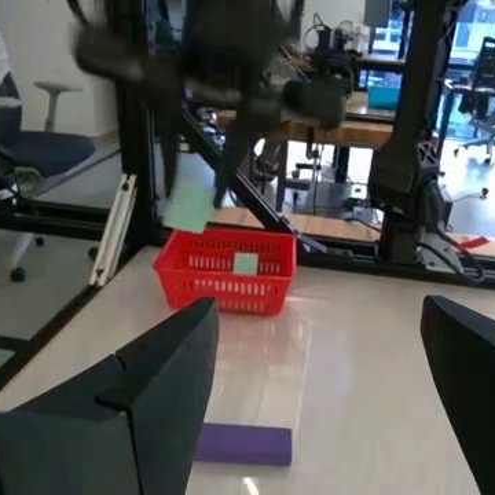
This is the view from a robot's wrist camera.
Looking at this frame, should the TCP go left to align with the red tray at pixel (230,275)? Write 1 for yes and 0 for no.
1
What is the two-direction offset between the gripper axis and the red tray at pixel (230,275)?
left: 73 mm and down: 142 mm
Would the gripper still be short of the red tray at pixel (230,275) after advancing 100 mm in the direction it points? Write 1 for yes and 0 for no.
1
